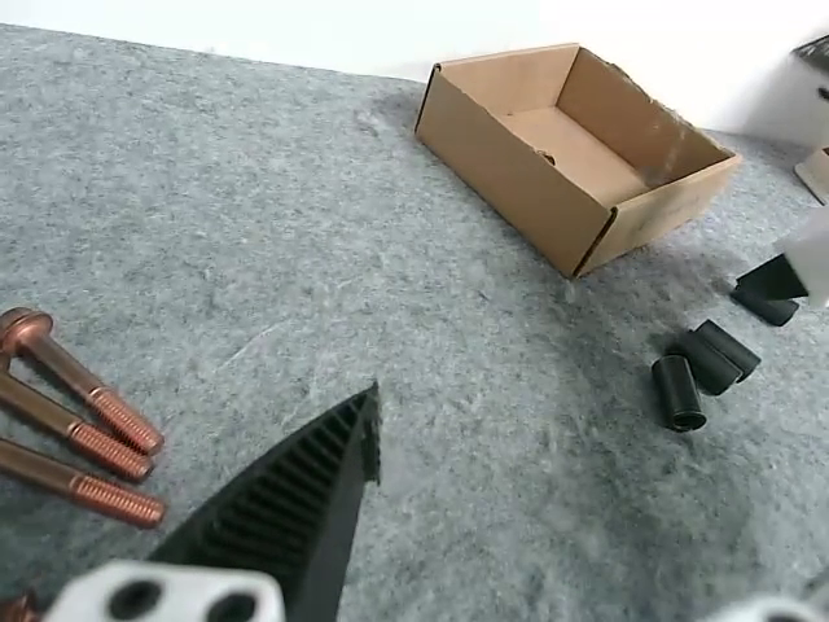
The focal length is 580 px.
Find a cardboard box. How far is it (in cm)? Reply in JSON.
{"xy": [512, 148], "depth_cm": 34.3}
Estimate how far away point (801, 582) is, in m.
0.246
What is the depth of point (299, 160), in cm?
35.2
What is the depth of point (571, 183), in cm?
31.9
